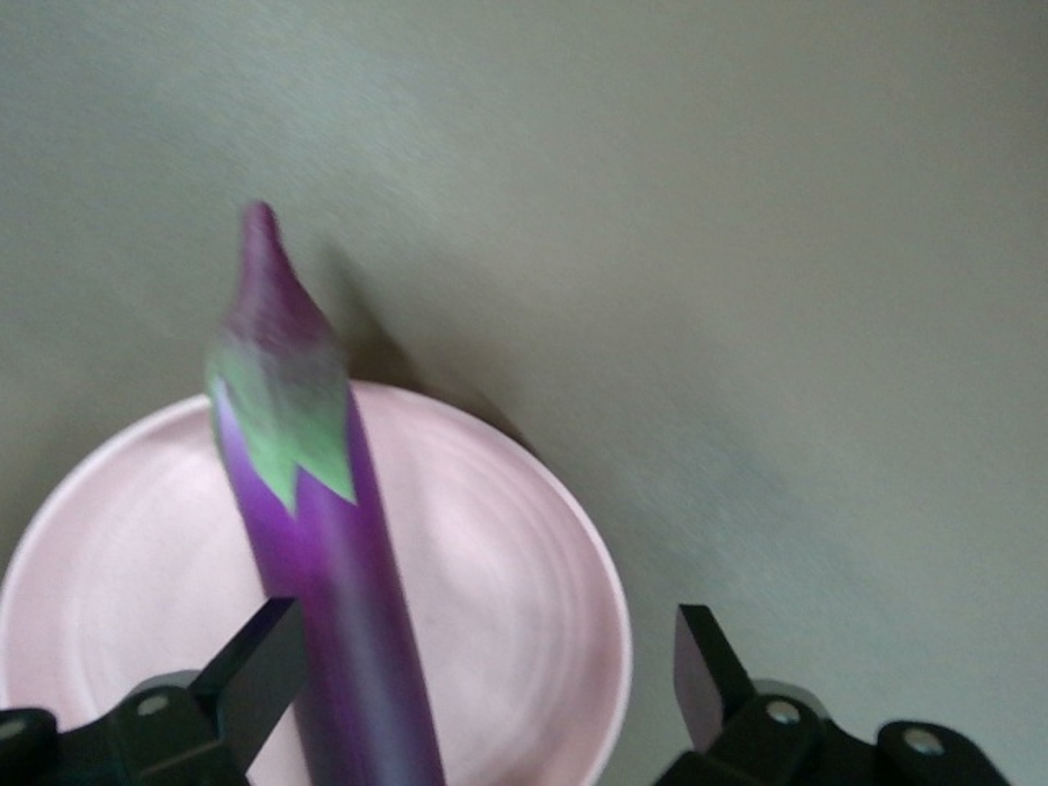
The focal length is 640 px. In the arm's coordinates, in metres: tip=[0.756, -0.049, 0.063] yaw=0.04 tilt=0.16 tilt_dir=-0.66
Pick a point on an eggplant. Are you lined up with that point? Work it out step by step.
Eggplant: pixel (328, 573)
Where the gripper would land: (479, 550)
Offset right in the picture ≈ -0.040 m
Offset up in the picture ≈ 0.018 m (as if seen from straight overhead; perspective puts the point's pixel below the landing spot)
Picture right, in the arm's axes = (cos(yaw), sin(yaw)) = (cos(0.04), sin(0.04)) = (0.999, 0.040)
Picture up, in the arm's axes = (-sin(yaw), cos(yaw)) = (-0.040, 0.999)
Move = offset right × picture right + offset up × picture up = -0.040 × (0.999, 0.040) + 0.018 × (-0.040, 0.999) = (-0.041, 0.016) m
New position = tip + move = (0.756, -0.049) + (-0.041, 0.016) = (0.715, -0.033) m
Length of the move = √((-0.041)² + 0.016²) = 0.044 m
Lined up (within 0.02 m)? 0.044 ≥ 0.02, so no
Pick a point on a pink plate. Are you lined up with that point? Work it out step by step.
Pink plate: pixel (510, 573)
Where the gripper would land: (479, 550)
Offset right in the picture ≈ 0.011 m
Offset up in the picture ≈ -0.010 m
Picture right, in the arm's axes = (cos(yaw), sin(yaw)) = (cos(0.04), sin(0.04)) = (0.999, 0.040)
Picture up, in the arm's axes = (-sin(yaw), cos(yaw)) = (-0.040, 0.999)
Move = offset right × picture right + offset up × picture up = 0.011 × (0.999, 0.040) + (-0.010) × (-0.040, 0.999) = (0.011, -0.010) m
New position = tip + move = (0.756, -0.049) + (0.011, -0.010) = (0.767, -0.059) m
Length of the move = √(0.011² + (-0.010)²) = 0.015 m
Lined up (within 0.02 m)? 0.015 < 0.02, so yes
